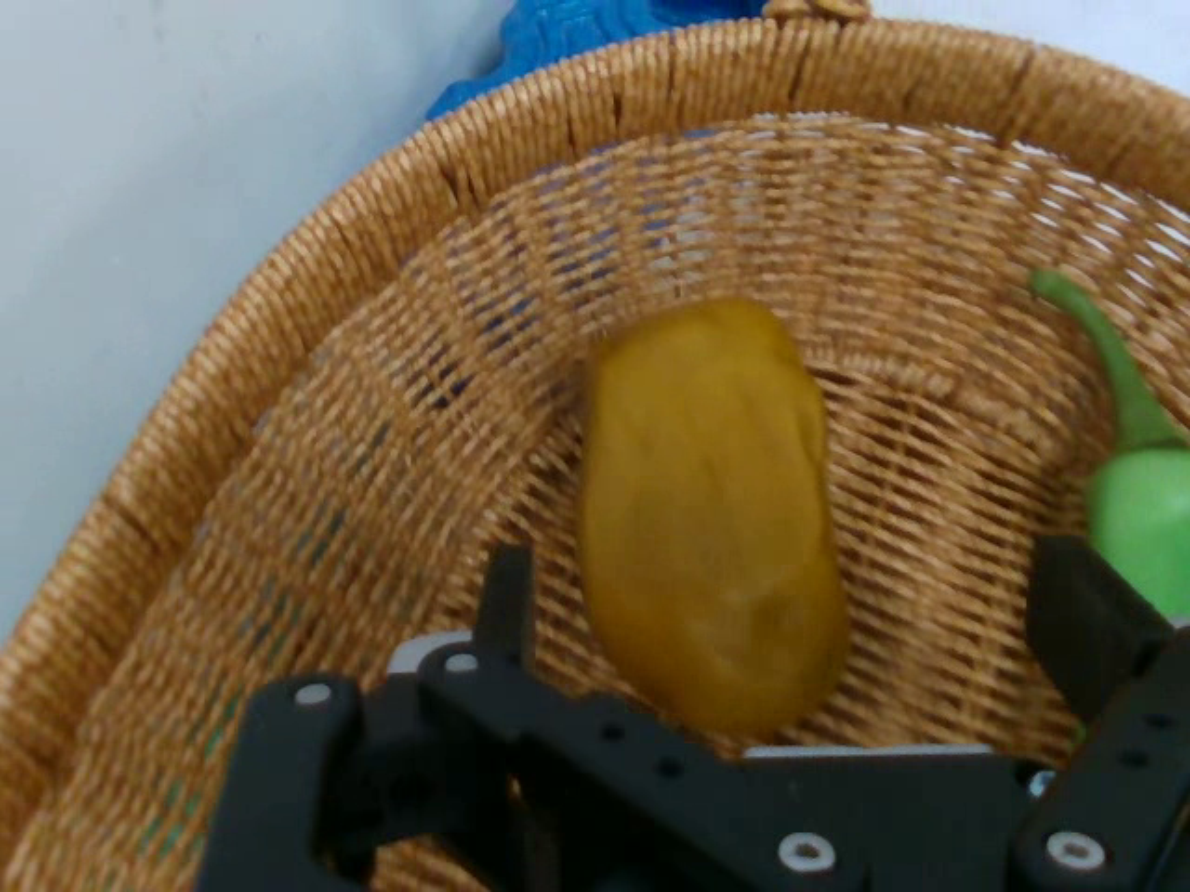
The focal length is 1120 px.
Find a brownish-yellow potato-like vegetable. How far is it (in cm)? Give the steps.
Position in the image: (711, 511)
Endpoints: (684, 308), (730, 738)
Size in the image = sqrt((730 - 684)^2 + (738 - 308)^2) = 432 px
Actual size ≈ 9.0 cm
Distance = focal length * actual size / size in the image = 1120 * 9.0 / 432 = 23.3 cm
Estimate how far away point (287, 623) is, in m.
0.24
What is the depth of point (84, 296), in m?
0.34
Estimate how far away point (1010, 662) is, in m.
0.25
